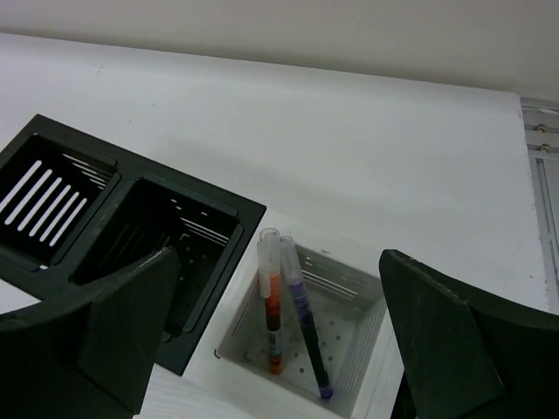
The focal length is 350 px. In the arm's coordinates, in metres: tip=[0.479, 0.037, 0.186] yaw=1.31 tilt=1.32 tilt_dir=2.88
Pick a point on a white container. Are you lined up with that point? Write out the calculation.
White container: at (228, 364)
Where the gripper would land if lowered straight down: (278, 286)
Offset right in the picture ~ -0.025 m
Offset up in the picture ~ -0.041 m
Picture right, in the arm's axes = (cos(yaw), sin(yaw)) = (cos(1.31), sin(1.31)) = (0.258, 0.966)
Picture up, in the arm's axes = (-sin(yaw), cos(yaw)) = (-0.966, 0.258)
Move = offset right * picture right + offset up * picture up = -0.025 * (0.258, 0.966) + (-0.041) * (-0.966, 0.258) = (0.033, -0.035) m
Target = tip + move = (0.479, 0.037) + (0.033, -0.035) = (0.512, 0.002) m
Distance to move = sqrt(0.033**2 + (-0.035)**2) = 0.048 m
Lined up (within 0.02 m)? 0.048 >= 0.02, so no
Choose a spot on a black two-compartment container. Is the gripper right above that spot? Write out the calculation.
Black two-compartment container: at (80, 229)
Where the gripper would land if lowered straight down: (278, 286)
Offset right in the picture ~ -0.121 m
Offset up in the picture ~ 0.035 m
Picture right, in the arm's axes = (cos(yaw), sin(yaw)) = (cos(1.31), sin(1.31)) = (0.258, 0.966)
Picture up, in the arm's axes = (-sin(yaw), cos(yaw)) = (-0.966, 0.258)
Move = offset right * picture right + offset up * picture up = -0.121 * (0.258, 0.966) + 0.035 * (-0.966, 0.258) = (-0.065, -0.108) m
Target = tip + move = (0.479, 0.037) + (-0.065, -0.108) = (0.414, -0.071) m
Distance to move = sqrt((-0.065)**2 + (-0.108)**2) = 0.126 m
Lined up (within 0.02 m)? 0.126 >= 0.02, so no
